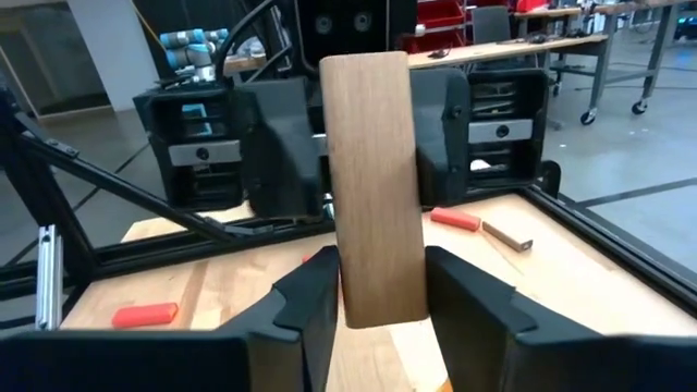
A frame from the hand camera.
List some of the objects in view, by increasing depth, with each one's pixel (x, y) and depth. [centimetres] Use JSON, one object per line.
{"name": "wooden workbench", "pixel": [561, 271], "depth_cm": 43.6}
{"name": "red block", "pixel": [163, 313], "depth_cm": 44.1}
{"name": "red block", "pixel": [455, 218], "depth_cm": 54.9}

